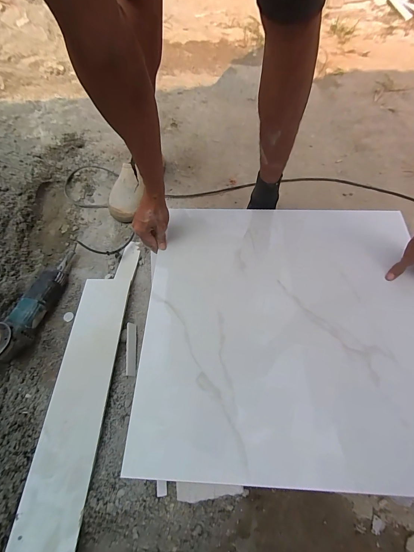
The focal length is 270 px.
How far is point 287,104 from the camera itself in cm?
53.1

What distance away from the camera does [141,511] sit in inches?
16.64

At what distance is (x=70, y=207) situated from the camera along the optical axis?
2.833 ft

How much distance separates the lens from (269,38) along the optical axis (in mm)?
479

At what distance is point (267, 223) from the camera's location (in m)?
0.678

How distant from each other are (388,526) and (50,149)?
4.463 feet

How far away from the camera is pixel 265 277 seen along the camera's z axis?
604 millimetres

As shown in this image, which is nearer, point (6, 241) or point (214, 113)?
point (6, 241)

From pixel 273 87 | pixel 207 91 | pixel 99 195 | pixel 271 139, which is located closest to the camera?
pixel 273 87

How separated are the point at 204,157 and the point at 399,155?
62.7cm

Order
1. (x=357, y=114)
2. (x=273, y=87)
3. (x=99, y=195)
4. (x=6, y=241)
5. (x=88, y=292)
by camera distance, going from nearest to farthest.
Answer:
(x=273, y=87) < (x=88, y=292) < (x=6, y=241) < (x=99, y=195) < (x=357, y=114)

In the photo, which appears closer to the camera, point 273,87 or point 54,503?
point 54,503

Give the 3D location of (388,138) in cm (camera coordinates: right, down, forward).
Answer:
(61.4, -45.4, 96.5)

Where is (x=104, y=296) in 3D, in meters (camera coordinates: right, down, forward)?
(-0.252, 0.056, 0.662)

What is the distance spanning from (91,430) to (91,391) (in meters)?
0.075

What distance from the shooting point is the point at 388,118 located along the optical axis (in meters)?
1.026

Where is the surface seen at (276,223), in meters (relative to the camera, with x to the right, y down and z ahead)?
(0.169, -0.122, 0.678)

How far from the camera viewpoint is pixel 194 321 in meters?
0.552

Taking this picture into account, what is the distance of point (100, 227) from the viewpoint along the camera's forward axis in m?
0.820

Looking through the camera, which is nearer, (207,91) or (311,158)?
(311,158)

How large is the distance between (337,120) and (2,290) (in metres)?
1.222

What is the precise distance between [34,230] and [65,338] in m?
0.367

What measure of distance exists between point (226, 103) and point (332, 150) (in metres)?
0.472
